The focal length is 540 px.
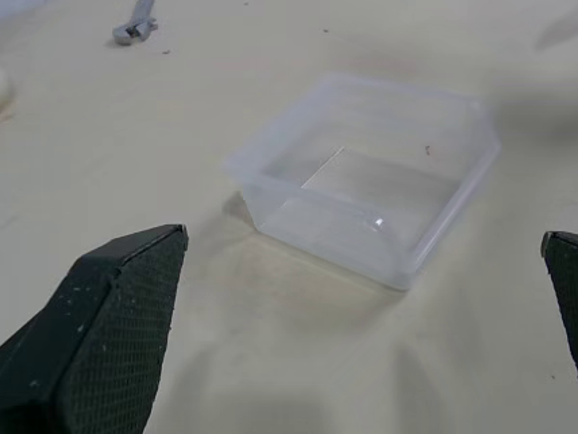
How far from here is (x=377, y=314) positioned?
0.23 metres

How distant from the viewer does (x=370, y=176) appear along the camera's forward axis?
0.30 m

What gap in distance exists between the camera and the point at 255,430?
0.20 metres

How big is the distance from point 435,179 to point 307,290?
9.8 cm

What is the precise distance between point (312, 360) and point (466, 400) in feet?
0.21

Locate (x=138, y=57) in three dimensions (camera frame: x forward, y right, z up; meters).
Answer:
(0.498, -0.138, 0.147)

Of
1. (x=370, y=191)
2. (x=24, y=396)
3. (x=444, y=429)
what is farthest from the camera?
(x=370, y=191)

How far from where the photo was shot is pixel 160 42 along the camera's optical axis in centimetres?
51.6

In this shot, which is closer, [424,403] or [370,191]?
[424,403]

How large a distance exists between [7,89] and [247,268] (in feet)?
1.05

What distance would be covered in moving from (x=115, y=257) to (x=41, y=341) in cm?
1.7

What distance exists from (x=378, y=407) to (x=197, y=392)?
0.240ft

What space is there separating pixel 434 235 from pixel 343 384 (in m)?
0.08

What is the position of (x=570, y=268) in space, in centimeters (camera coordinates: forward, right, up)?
(8.9, 4.9, -0.9)

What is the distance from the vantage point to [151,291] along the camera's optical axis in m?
0.09

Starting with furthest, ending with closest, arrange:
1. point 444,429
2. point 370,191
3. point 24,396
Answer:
point 370,191
point 444,429
point 24,396

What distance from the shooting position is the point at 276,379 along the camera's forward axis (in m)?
0.22

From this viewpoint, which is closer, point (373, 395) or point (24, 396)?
point (24, 396)

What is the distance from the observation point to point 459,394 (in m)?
0.19

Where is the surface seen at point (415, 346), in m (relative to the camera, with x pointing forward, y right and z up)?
(0.215, 0.052, -0.053)

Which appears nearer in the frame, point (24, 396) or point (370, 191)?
point (24, 396)

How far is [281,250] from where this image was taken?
27.3 cm

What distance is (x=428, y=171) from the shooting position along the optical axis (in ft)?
0.96
